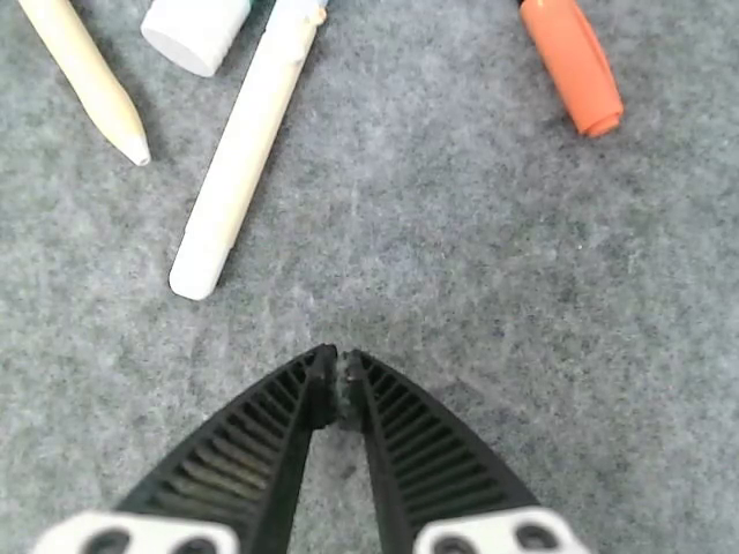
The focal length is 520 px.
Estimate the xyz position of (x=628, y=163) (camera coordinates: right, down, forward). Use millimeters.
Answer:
(69, -32, 146)

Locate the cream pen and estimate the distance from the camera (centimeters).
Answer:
(238, 162), 13.4 centimeters

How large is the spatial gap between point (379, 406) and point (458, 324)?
0.132 ft

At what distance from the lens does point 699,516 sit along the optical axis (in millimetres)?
136

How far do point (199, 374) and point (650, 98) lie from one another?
0.479ft

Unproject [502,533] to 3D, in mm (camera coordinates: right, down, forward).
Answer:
(17, 35, 71)

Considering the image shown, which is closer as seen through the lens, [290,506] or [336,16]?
[290,506]

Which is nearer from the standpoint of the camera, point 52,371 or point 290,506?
point 290,506

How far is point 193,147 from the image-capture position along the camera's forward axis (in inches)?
5.61

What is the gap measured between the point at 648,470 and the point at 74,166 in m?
0.172

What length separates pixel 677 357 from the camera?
0.461 feet

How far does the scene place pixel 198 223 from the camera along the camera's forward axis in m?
0.132

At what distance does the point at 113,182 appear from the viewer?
140mm

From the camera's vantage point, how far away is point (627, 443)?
13.7cm

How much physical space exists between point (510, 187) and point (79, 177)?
0.117m

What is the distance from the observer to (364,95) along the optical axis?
146mm

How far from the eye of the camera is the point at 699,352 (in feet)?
0.462
